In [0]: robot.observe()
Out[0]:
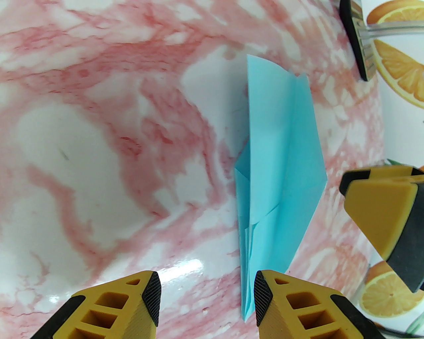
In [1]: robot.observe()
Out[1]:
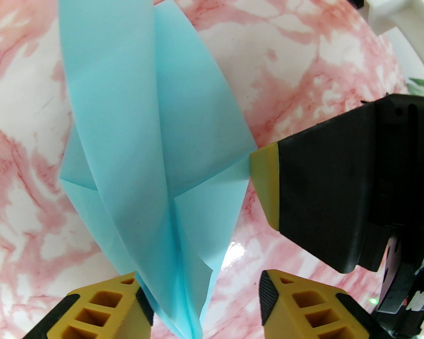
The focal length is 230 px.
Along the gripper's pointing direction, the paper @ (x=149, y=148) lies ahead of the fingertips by 31 mm.
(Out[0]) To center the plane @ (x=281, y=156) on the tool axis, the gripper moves 60 mm to the right and 25 mm up.
